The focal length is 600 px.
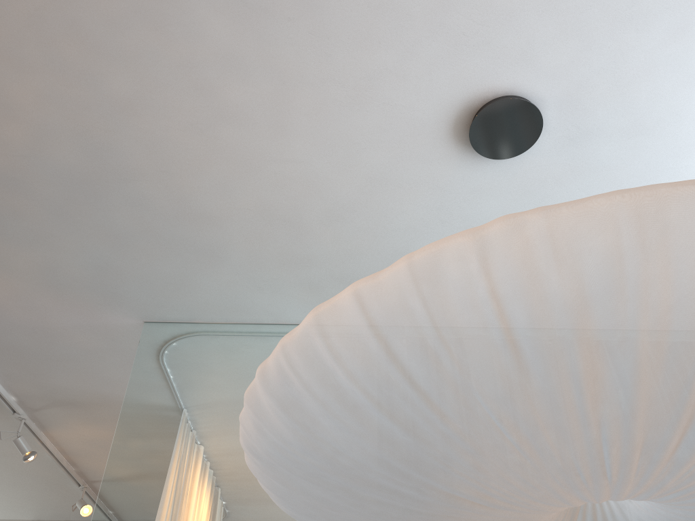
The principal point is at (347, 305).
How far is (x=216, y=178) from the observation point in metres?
2.20

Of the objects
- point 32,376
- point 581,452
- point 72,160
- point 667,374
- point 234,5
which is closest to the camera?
point 667,374

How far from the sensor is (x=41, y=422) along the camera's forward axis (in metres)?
3.75

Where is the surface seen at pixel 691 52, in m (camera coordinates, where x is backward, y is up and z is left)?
(-1.80, 0.76, -1.03)

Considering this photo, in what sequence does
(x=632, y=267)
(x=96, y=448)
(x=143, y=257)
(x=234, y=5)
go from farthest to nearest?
(x=96, y=448), (x=143, y=257), (x=234, y=5), (x=632, y=267)

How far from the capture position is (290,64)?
1.84 m

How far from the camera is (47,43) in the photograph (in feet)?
5.87

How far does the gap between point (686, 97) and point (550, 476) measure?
1.54 metres

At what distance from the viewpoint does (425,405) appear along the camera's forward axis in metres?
0.87

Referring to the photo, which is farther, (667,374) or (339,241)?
(339,241)

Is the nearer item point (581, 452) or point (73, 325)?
point (581, 452)

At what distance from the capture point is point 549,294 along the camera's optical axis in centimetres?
74

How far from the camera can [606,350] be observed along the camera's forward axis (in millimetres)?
769

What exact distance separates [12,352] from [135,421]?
1.03m

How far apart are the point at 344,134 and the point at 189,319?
4.27 feet

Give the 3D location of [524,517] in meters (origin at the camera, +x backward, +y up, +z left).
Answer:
(-1.10, -0.39, -0.33)

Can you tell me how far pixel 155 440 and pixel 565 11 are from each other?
2.16 meters

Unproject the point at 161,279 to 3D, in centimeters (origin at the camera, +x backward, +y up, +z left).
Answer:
(-264, 12, 82)

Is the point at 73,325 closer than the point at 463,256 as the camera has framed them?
No

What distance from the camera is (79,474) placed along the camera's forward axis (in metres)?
4.39

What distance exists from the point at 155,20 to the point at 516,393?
1531 mm

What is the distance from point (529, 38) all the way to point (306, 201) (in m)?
0.94

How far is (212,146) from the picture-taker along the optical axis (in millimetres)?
2083
